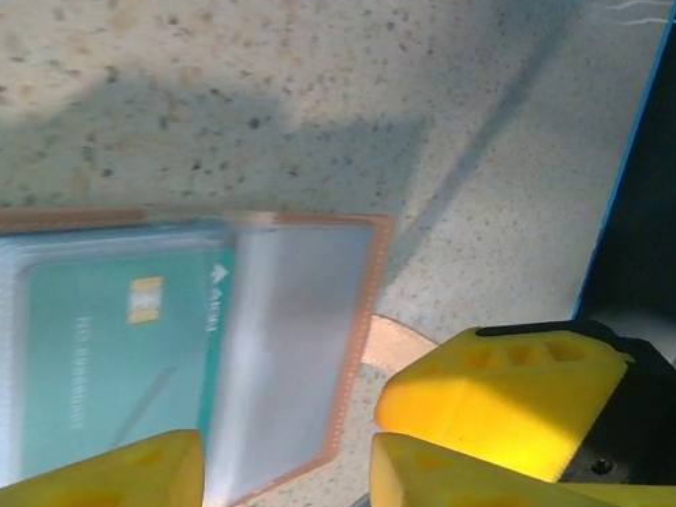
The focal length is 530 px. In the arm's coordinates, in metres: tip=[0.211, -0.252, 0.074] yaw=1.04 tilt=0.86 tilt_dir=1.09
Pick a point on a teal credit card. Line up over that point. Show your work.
Teal credit card: at (115, 347)
Spot straight below the gripper: (127, 356)
Gap right in the picture ≈ -0.002 m
Gap up in the picture ≈ 0.003 m
Picture right, in the arm's axes = (cos(yaw), sin(yaw)) = (cos(1.04), sin(1.04)) = (0.506, 0.862)
Picture up, in the arm's axes = (-sin(yaw), cos(yaw)) = (-0.862, 0.506)
Move = gap right · picture right + gap up · picture up = -0.002 · (0.506, 0.862) + 0.003 · (-0.862, 0.506) = (-0.004, 0.000) m
Target = tip + move = (0.211, -0.252) + (-0.004, 0.000) = (0.207, -0.252) m
Length of the move = √((-0.004)² + 0.000²) = 0.004 m
Lined up before the move (within 0.02 m)? 0.004 < 0.02, so yes
